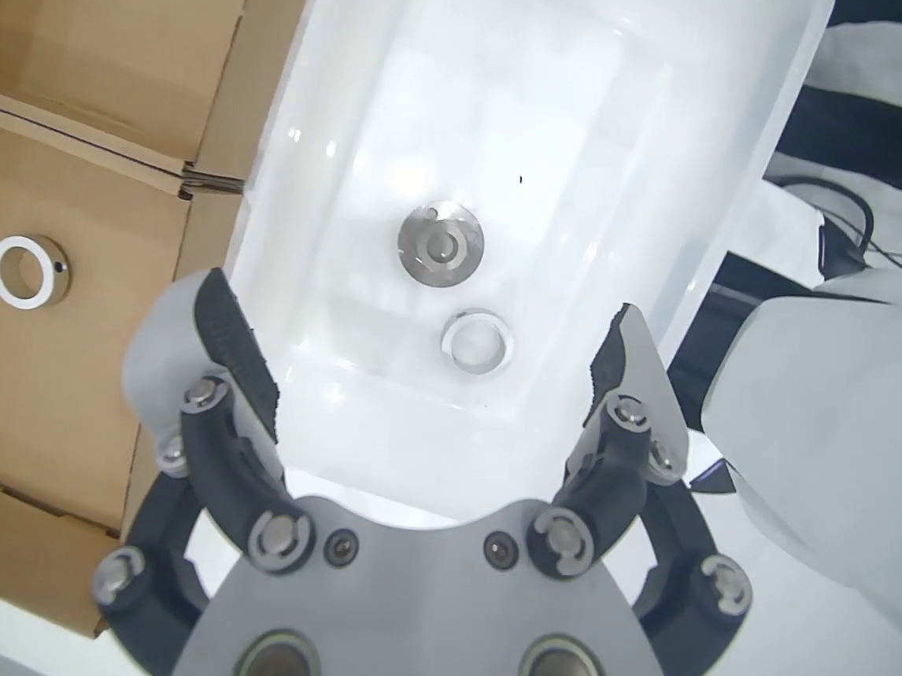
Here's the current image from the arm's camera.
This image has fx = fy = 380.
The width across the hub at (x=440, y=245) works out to 5.5 cm.
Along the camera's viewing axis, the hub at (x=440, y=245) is 22.9 cm out.
